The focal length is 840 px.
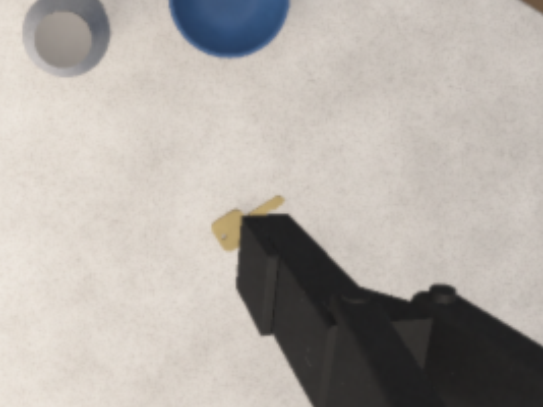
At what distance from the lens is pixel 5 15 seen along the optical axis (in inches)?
21.84

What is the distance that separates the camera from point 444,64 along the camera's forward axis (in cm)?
63.1

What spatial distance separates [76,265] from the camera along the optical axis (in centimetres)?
61.3

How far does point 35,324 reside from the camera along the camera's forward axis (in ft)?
2.03
